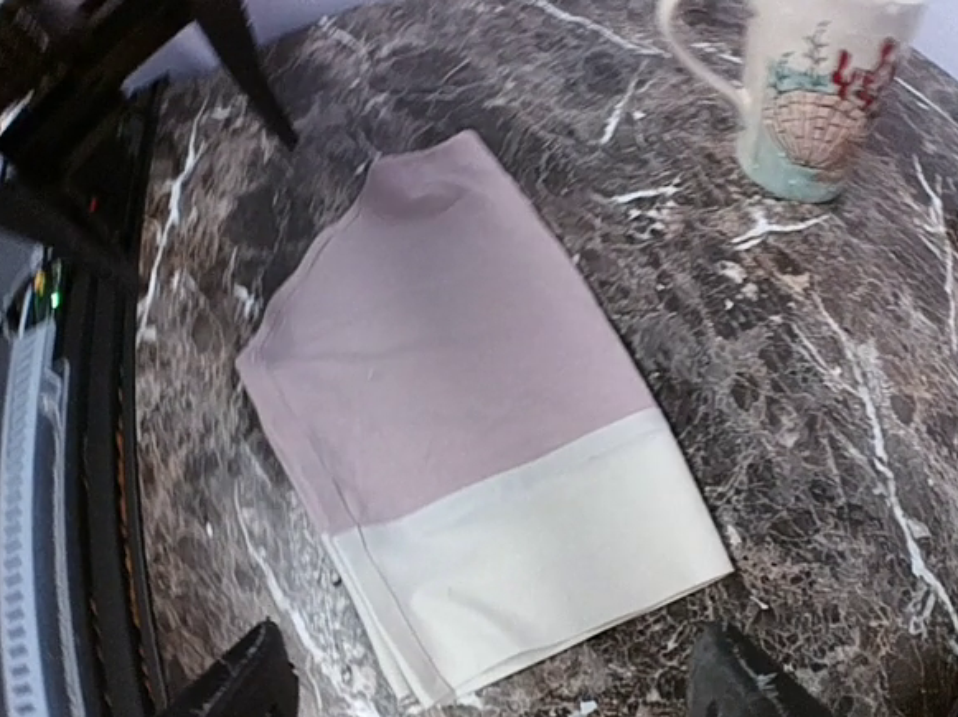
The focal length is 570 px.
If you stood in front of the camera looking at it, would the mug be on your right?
no
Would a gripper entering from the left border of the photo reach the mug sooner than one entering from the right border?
no
